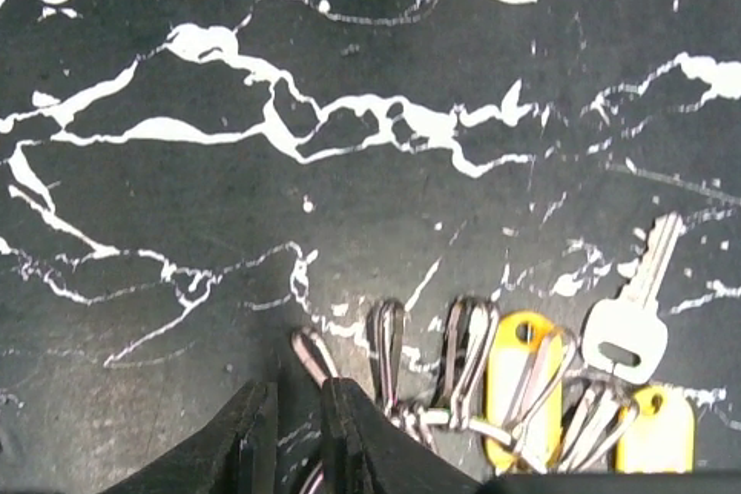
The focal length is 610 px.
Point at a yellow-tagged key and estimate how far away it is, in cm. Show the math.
Location: (657, 442)
Edge pixels: (628, 429), (694, 429)
Size in pixels = 694 - 628 = 66 px
True size ~ 2.1 cm
Distance = focal length * true size / size in pixels = 610 * 2.1 / 66 = 19.4 cm
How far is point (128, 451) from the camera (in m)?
0.17
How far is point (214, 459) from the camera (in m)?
0.09
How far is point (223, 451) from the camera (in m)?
0.10
